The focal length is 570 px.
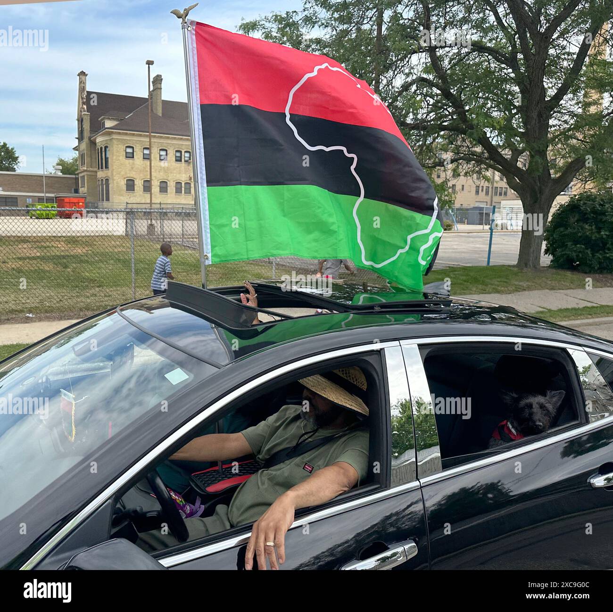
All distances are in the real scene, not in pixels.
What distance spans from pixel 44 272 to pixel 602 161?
46.6 ft

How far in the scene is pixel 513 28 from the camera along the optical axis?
1497cm

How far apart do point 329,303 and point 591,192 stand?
19141 millimetres

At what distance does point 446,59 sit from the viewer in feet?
48.1

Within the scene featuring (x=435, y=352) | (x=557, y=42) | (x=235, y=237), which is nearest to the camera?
(x=435, y=352)

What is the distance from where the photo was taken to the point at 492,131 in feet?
45.7

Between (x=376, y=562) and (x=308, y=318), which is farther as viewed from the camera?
(x=308, y=318)

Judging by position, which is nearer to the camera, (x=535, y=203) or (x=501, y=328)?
(x=501, y=328)

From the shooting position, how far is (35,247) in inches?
707

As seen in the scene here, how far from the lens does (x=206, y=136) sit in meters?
3.42

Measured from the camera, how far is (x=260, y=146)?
11.6 ft

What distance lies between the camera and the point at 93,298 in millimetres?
11992

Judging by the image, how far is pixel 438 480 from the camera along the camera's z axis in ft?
7.22

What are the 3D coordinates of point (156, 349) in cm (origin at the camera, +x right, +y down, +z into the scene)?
(-60, 17, 229)

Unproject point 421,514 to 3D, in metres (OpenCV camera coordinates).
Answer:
(0.42, 0.76, 2.09)

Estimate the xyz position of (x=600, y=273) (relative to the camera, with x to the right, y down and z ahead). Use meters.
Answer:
(9.17, -1.02, 17.89)

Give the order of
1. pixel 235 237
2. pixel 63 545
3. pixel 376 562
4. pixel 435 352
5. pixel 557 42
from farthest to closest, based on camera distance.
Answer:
1. pixel 557 42
2. pixel 235 237
3. pixel 435 352
4. pixel 376 562
5. pixel 63 545

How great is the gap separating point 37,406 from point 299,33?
1407 cm

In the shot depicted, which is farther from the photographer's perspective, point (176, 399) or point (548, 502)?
point (548, 502)

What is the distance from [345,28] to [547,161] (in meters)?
6.35

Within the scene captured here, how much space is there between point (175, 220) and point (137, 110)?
112 feet

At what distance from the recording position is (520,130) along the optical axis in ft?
49.2

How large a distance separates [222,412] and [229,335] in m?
0.47
